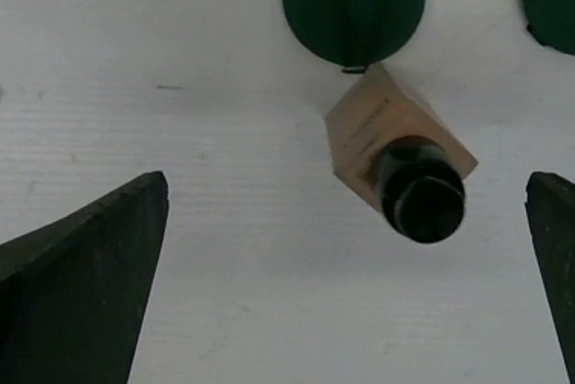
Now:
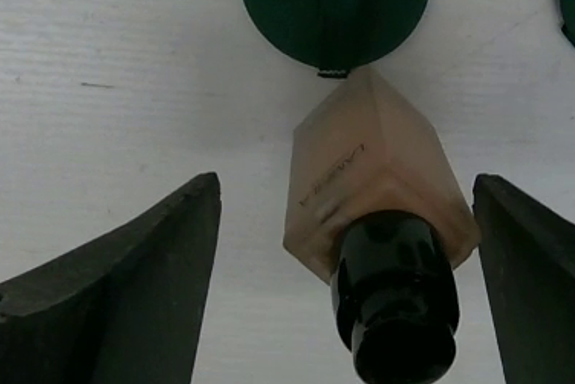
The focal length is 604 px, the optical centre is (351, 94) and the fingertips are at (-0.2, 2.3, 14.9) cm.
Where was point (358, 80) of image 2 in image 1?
[375, 71]
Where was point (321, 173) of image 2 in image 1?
[356, 126]
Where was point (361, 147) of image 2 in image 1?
[386, 101]
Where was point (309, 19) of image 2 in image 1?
[335, 28]
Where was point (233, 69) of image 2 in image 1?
[277, 70]
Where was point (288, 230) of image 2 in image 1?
[336, 166]
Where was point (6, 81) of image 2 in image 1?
[99, 87]
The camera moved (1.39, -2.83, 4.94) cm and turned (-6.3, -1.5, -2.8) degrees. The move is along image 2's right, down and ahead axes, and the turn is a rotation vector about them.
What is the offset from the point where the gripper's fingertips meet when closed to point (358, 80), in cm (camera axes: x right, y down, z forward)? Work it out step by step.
Match in image 1: (375, 71)
Lens distortion: small
With the camera's turn undone = (375, 71) rotated by (6.3, 1.5, 2.8) degrees = (394, 5)
Disparity in y = 5 - 80 = -75 px
Pixels from centre = 5 - 94 = -89 px
Depth = (focal length · move down - pixels from centre · move ahead) / disparity = (604 · (-2.83) - (-89) · 4.94) / (-75) = (-1709.32 - (-439.66)) / (-75) = -1269.66 / (-75) = 16.9 cm
Right of the camera = (x - centre x) · depth / focal length = (358 - 351) · 16.9 / 604 = 0.2 cm
Down from the camera = (y - centre y) · depth / focal length = (80 - 94) · 16.9 / 604 = -0.4 cm
From the fingertips = (right, down, depth) - fingertips = (0.2, -0.4, 16.9) - (-0.2, 2.3, 14.9) = (0.4, -2.7, 2.0) cm
Between the fingers? no
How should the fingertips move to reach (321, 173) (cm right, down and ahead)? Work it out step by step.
Match in image 1: (356, 126)
Lens distortion: small
With the camera's turn undone = (356, 126) rotated by (6.3, 1.5, 2.8) degrees = (372, 60)
Disparity in y = 60 - 173 = -113 px
Pixels from centre = 60 - 94 = -34 px
Depth = (focal length · move down - pixels from centre · move ahead) / disparity = (604 · (-2.83) - (-34) · 4.94) / (-113) = (-1709.32 - (-167.96)) / (-113) = -1541.36 / (-113) = 13.6 cm
Right of the camera = (x - centre x) · depth / focal length = (321 - 351) · 13.6 / 604 = -0.7 cm
Down from the camera = (y - centre y) · depth / focal length = (173 - 94) · 13.6 / 604 = 1.8 cm
From the fingertips = (right, down, depth) - fingertips = (-0.7, 1.8, 13.6) - (-0.2, 2.3, 14.9) = (-0.5, -0.5, -1.3) cm
Between the fingers? maybe
